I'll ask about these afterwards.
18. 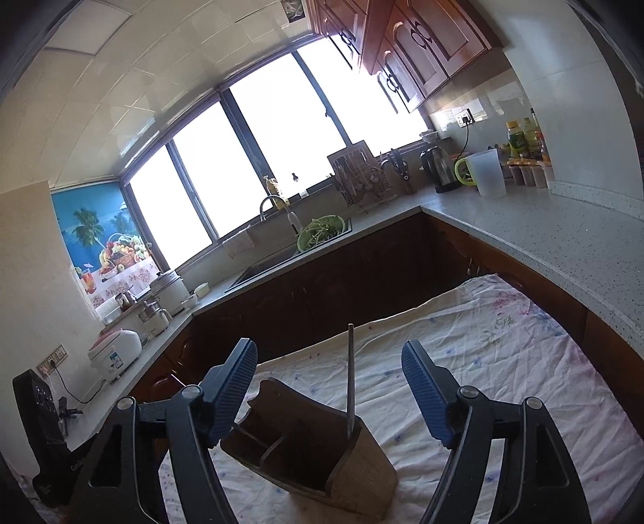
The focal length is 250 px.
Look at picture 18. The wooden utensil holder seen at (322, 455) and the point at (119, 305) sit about 1.909 metres from each other.
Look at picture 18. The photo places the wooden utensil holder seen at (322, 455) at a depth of 0.196 metres.
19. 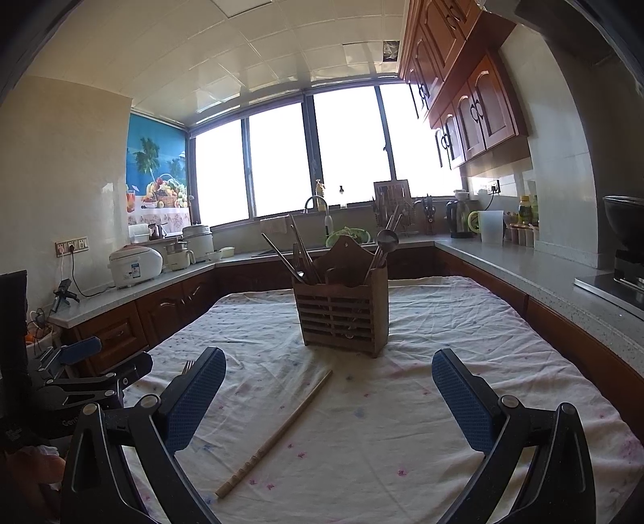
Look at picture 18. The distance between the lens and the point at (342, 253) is 1.178 metres.
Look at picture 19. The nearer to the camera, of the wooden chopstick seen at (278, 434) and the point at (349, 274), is the wooden chopstick seen at (278, 434).
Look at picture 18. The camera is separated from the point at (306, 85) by 1.482 metres.
